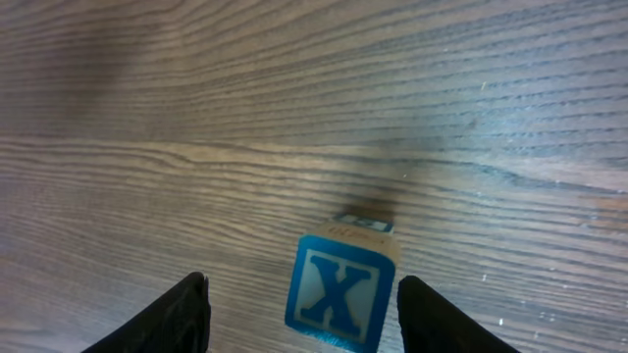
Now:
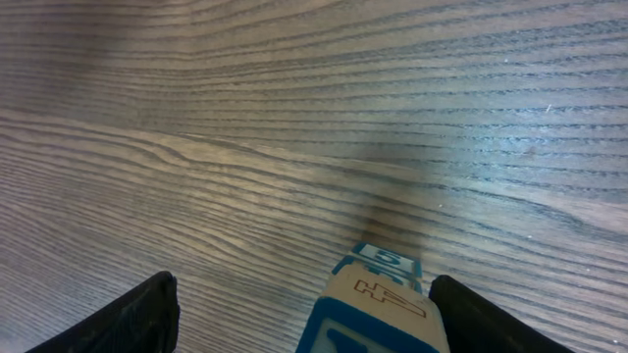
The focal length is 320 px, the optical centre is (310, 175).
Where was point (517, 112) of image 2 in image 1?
[459, 91]
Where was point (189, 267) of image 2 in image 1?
[203, 253]
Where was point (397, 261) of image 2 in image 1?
[372, 224]
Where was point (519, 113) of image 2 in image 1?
[461, 92]
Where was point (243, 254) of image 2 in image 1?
[247, 236]
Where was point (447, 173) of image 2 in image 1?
[408, 148]
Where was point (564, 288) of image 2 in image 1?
[510, 231]
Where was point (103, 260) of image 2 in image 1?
[128, 257]
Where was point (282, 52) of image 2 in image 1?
[262, 62]
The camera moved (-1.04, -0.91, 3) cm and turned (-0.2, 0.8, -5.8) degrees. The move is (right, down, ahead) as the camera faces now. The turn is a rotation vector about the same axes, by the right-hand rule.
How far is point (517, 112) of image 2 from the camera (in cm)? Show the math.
In image 1: (459, 91)
Lens distortion: small
Corrected for the turn = (459, 91) rotated by (0.2, -0.8, 5.8) degrees = (461, 106)
Disparity in x = 461 - 517 = -56 px
Pixels from centre = 461 - 310 = 151 px
Depth = (focal length × move right - pixels from centre × move ahead) / disparity = (320 × (-1.04) - 151 × 3) / (-56) = (-332.8 - 453) / (-56) = -785.8 / (-56) = 14.0 cm
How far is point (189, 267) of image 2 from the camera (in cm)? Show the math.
In image 1: (203, 253)
Lens distortion: small
Corrected for the turn = (203, 253) rotated by (0.2, -0.8, 5.8) degrees = (191, 241)
Disparity in y = 241 - 267 = -26 px
Pixels from centre = 241 - 175 = 66 px
Depth = (focal length × move down - pixels from centre × move ahead) / disparity = (320 × (-0.91) - 66 × 3) / (-26) = (-291.2 - 198) / (-26) = -489.2 / (-26) = 18.8 cm
